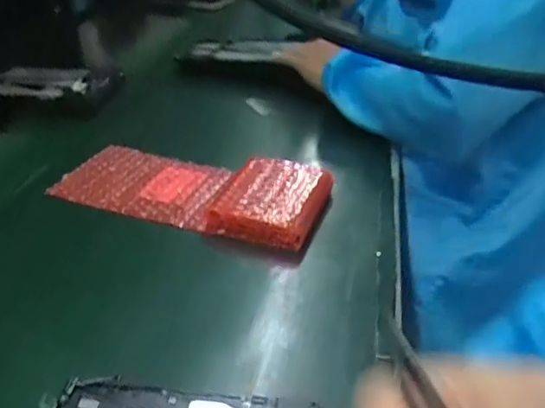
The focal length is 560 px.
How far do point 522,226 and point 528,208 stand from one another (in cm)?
2.5

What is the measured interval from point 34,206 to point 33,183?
1.45 inches

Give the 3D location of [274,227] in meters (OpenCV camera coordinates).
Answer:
(0.002, 0.021, 0.504)

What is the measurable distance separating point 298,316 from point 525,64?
438 millimetres

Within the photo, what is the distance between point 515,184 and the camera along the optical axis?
2.504ft

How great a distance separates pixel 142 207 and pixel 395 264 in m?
0.250

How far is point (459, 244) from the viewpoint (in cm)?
76.6

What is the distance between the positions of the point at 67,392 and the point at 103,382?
20mm

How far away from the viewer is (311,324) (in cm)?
42.5

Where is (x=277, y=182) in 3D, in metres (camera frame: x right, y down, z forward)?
(0.005, -0.021, 0.556)

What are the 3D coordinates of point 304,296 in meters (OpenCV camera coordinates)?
(0.027, 0.075, 0.459)

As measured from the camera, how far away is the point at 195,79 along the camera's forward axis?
2.932ft

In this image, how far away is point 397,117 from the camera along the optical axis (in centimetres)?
66.2

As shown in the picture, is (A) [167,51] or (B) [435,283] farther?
(A) [167,51]

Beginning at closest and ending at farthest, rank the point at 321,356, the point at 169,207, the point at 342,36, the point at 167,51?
the point at 321,356, the point at 169,207, the point at 167,51, the point at 342,36

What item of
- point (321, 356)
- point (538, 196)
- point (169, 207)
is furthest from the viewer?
point (538, 196)

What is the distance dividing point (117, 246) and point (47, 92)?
1.178 feet

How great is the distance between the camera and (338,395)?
0.355 meters

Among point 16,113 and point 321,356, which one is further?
point 16,113

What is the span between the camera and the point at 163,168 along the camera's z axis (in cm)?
62.5

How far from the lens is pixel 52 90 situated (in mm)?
800

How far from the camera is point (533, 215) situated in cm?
76.6

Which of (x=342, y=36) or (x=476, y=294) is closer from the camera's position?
(x=476, y=294)
